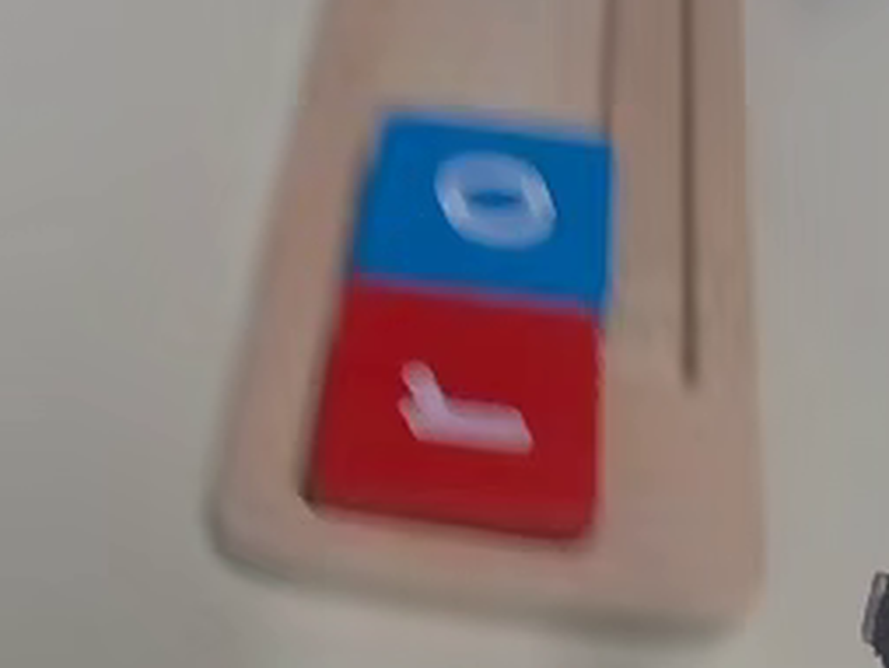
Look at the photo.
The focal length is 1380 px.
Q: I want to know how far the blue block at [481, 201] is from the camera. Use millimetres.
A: ~164 millimetres
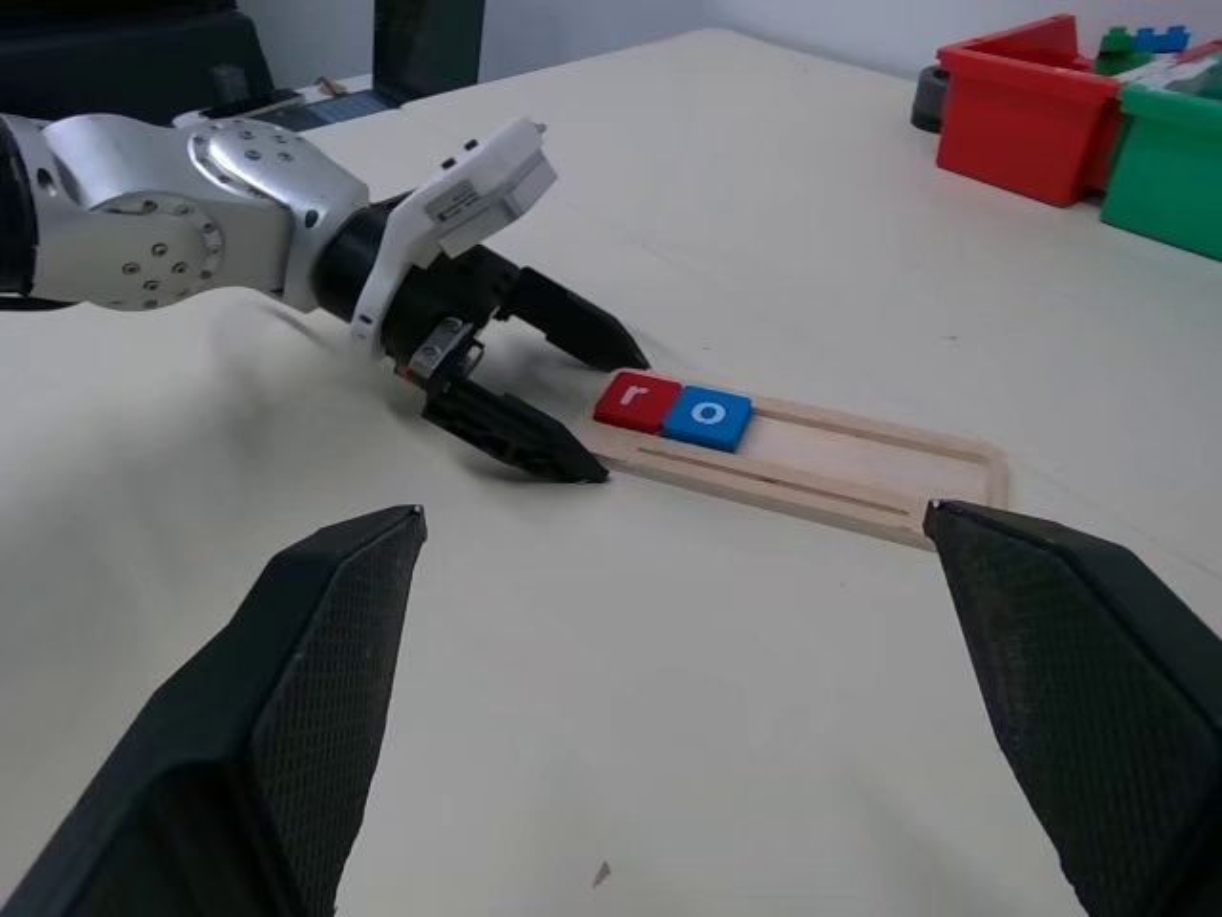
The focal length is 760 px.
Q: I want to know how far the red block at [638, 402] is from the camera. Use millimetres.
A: ~330 millimetres
